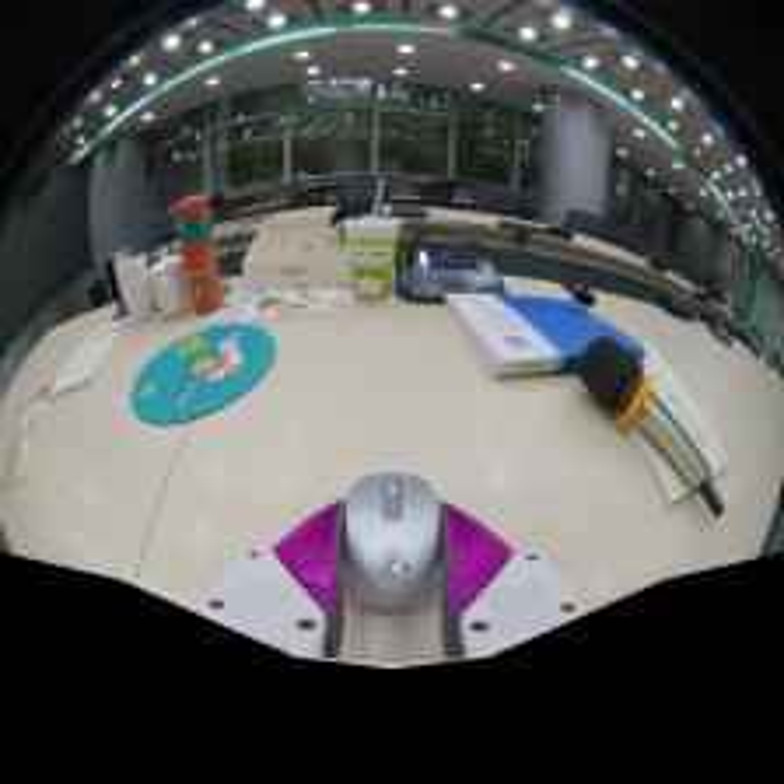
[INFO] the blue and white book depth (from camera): 37 cm
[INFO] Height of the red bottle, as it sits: 21 cm
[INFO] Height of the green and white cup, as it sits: 13 cm
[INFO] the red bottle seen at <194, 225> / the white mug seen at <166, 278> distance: 11 cm
